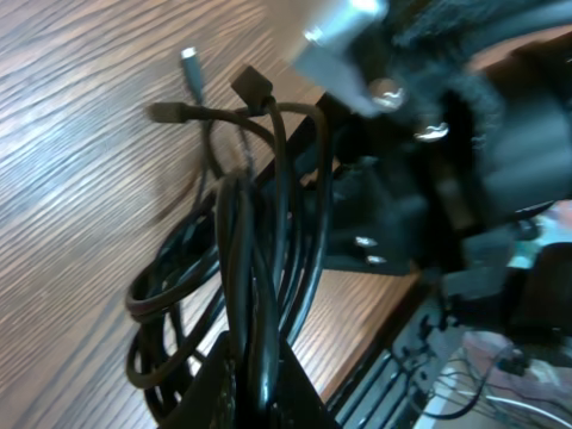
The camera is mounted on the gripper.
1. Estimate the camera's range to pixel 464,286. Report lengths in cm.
14.9 cm
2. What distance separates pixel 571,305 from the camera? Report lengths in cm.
27.6 cm
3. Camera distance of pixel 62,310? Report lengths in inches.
9.8 in
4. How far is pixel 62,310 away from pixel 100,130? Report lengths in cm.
12.6 cm
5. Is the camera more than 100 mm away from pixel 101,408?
Yes
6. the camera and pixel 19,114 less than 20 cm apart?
No
